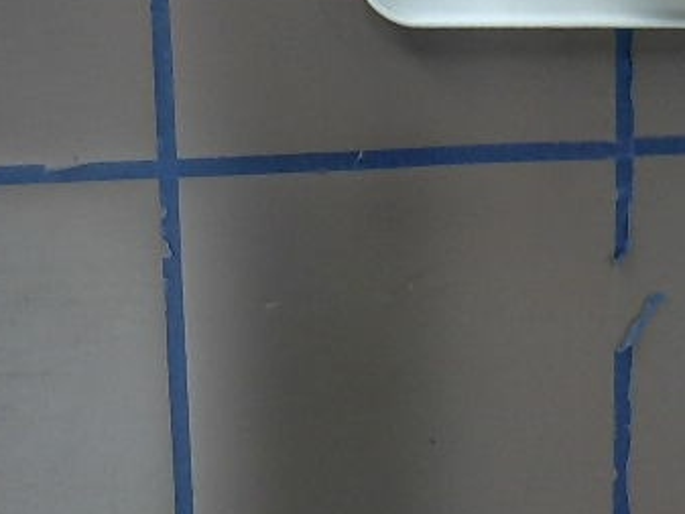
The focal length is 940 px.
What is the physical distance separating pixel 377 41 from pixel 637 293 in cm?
19.2

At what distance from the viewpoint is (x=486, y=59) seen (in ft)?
1.660

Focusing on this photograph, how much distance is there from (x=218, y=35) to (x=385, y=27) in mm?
87

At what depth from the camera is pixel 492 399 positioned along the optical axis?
51.8 cm

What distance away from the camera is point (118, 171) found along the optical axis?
1.599 feet

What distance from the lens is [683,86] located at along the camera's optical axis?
0.519 metres

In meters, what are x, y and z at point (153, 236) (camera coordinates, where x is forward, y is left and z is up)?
(0.493, 0.100, 0.011)

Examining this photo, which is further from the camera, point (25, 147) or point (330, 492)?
point (330, 492)

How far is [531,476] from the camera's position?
52.3 cm

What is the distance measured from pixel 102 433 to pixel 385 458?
0.505 ft

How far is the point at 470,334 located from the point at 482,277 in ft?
0.102

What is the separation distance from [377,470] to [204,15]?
0.855 feet

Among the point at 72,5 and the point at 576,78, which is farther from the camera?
the point at 576,78

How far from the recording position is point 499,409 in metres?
0.518

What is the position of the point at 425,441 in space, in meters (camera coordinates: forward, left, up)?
(0.517, -0.045, -0.100)

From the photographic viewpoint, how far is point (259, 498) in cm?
51.0

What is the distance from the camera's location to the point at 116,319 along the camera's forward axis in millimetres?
494

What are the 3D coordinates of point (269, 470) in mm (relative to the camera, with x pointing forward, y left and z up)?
(510, 40, -116)

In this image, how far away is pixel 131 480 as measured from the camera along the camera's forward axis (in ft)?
1.645

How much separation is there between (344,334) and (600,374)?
13.9cm
